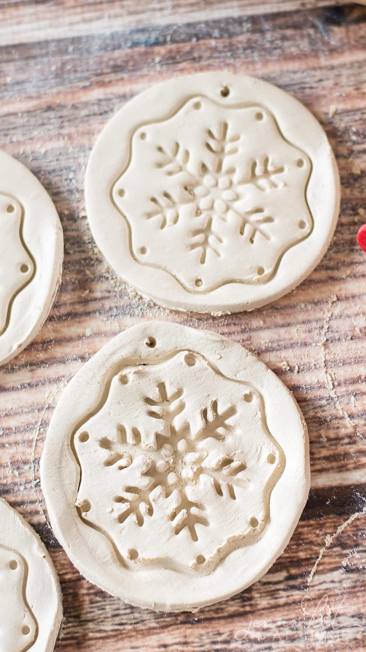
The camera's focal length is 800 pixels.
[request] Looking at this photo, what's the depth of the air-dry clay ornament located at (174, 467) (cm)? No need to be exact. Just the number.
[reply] 22
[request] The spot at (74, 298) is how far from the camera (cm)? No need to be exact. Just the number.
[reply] 24
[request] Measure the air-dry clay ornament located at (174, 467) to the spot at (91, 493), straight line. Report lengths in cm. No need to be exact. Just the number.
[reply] 2
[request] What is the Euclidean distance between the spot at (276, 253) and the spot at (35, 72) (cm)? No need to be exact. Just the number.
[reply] 10
